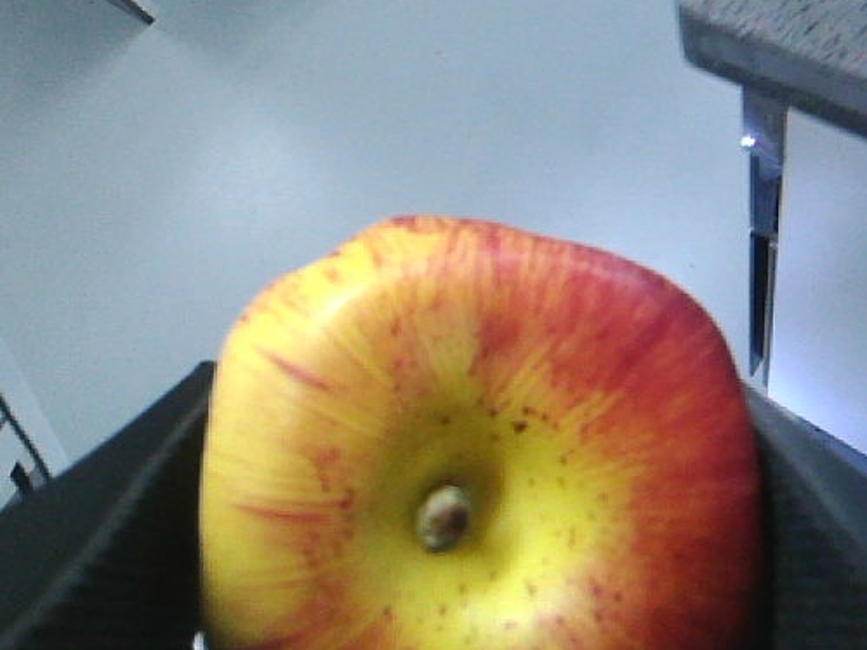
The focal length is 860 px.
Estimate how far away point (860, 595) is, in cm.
6.9
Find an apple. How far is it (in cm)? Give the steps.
Location: (482, 438)
Endpoints: (207, 437), (753, 437)
Size in pixels = 753 - 207 = 546 px
Actual size ≈ 5.8 cm
Distance = focal length * actual size / size in pixels = 860 * 5.8 / 546 = 9.1 cm
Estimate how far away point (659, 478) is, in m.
0.090
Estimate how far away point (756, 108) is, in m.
0.340
